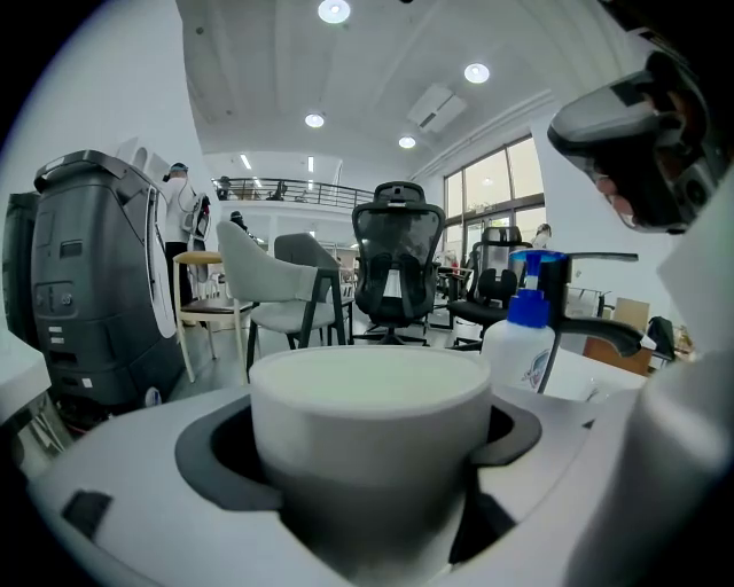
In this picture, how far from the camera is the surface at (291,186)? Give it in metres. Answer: It's roughly 4.94 metres from the lens.
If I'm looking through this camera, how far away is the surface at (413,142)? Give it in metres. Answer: It's about 4.05 metres away.
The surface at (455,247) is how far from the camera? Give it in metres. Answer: 4.89 metres, roughly.
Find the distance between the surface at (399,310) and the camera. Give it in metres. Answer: I'd estimate 0.97 metres.
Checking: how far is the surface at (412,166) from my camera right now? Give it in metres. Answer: 5.21 metres or so.
